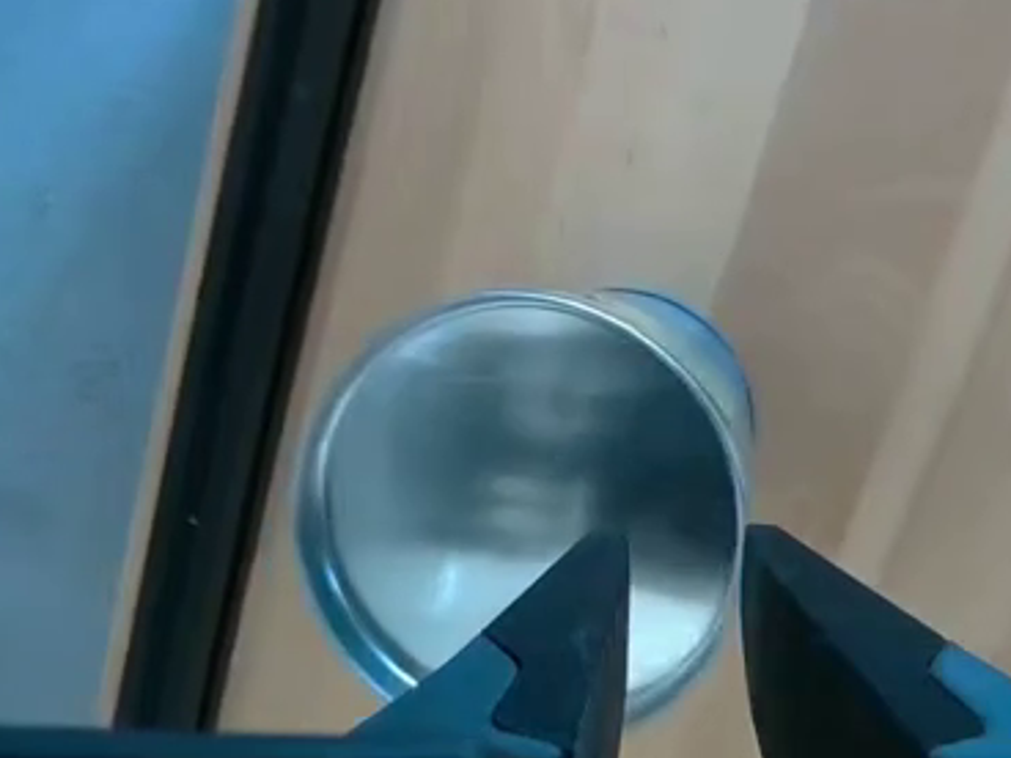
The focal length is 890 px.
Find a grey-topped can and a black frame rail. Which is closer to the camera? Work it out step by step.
Grey-topped can: pixel (526, 542), depth ≈ 13.6 cm
Black frame rail: pixel (276, 317), depth ≈ 22.2 cm
Compare the depths: 13.6 < 22.2
Answer: grey-topped can
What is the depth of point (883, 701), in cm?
6.4
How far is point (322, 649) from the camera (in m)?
0.24
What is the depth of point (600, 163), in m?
0.21
